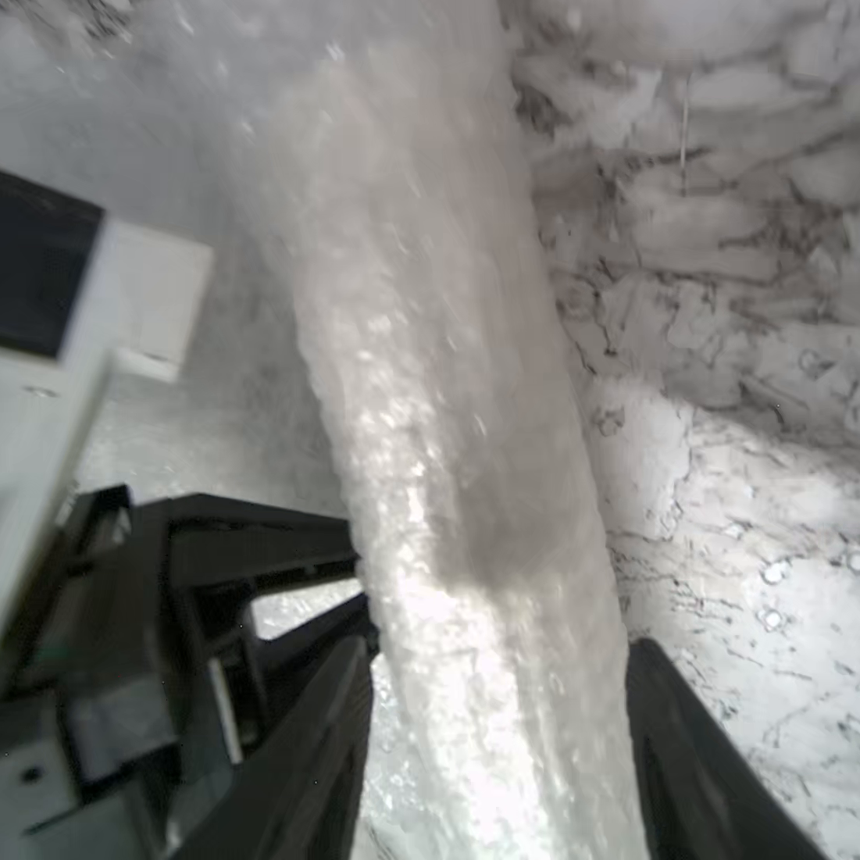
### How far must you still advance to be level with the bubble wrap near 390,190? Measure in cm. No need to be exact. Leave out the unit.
6

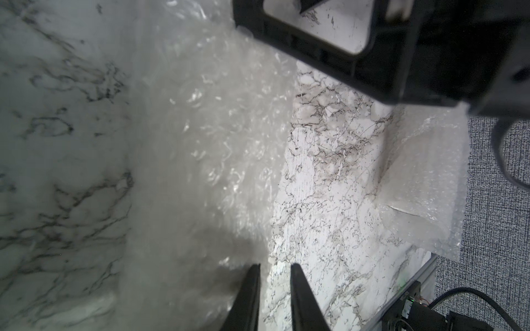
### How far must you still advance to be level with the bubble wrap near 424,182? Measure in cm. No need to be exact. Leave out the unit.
15

